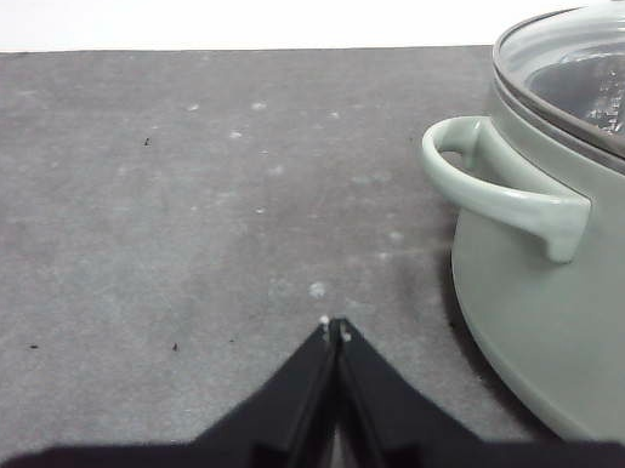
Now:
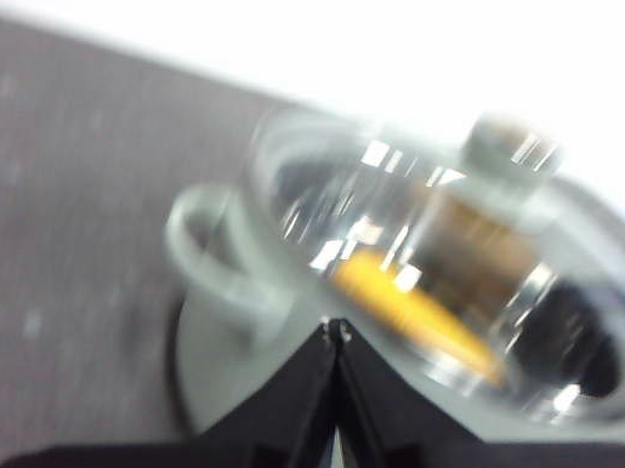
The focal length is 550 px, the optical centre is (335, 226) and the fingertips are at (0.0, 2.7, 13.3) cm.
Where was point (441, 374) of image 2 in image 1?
out of view
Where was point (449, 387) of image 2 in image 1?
out of view
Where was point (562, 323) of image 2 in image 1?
out of view
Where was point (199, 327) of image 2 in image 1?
[478, 251]
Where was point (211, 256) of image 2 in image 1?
[476, 176]
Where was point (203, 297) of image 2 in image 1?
[476, 216]
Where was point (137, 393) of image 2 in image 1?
[426, 339]
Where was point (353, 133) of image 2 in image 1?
[618, 19]
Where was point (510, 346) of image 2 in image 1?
out of view
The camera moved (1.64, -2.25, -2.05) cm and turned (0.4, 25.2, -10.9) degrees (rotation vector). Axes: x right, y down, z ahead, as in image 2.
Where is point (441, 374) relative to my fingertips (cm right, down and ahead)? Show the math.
In image 1: out of view, so can't triangulate
Estimated depth ≈ 20.4 cm
Right of the camera = (x - centre x) × depth / focal length = (441 - 335) × 20.4 / 550 = 3.9 cm
Down from the camera = (y - centre y) × depth / focal length = (374 - 226) × 20.4 / 550 = 5.5 cm
From the fingertips = (right, down, depth) - fingertips = (3.9, 5.5, 20.4) - (0.0, 2.7, 13.3) = (3.9, 2.8, 7.1) cm
Between the fingers? no
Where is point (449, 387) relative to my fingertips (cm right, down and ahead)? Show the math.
In image 1: out of view, so can't triangulate
Estimated depth ≈ 20.2 cm
Right of the camera = (x - centre x) × depth / focal length = (449 - 335) × 20.2 / 550 = 4.2 cm
Down from the camera = (y - centre y) × depth / focal length = (387 - 226) × 20.2 / 550 = 5.9 cm
From the fingertips = (right, down, depth) - fingertips = (4.2, 5.9, 20.2) - (0.0, 2.7, 13.3) = (4.2, 3.2, 6.9) cm
Between the fingers? no
